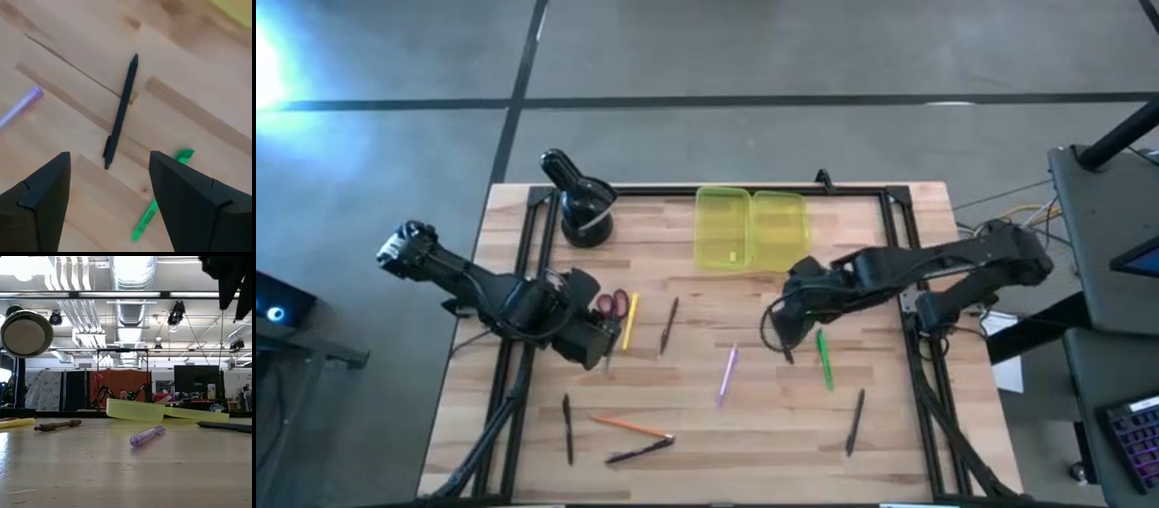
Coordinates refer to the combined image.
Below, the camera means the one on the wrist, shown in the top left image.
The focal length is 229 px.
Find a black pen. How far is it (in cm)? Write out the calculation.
Position in the image: (121, 110)
Opposite edges: (104, 168), (137, 54)
Span in pixels = sqrt((137 - 104)**2 + (168 - 54)**2) = 119 px
Real span ~ 14.5 cm
Distance from the camera = focal length * real span / span in pixels = 229 * 14.5 / 119 = 27.9 cm
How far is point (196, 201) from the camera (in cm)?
6.9
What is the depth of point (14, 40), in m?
0.299
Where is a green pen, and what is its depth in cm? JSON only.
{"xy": [146, 219], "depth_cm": 28.5}
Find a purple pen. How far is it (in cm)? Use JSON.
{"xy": [7, 117], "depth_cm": 30.6}
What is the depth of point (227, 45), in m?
0.254
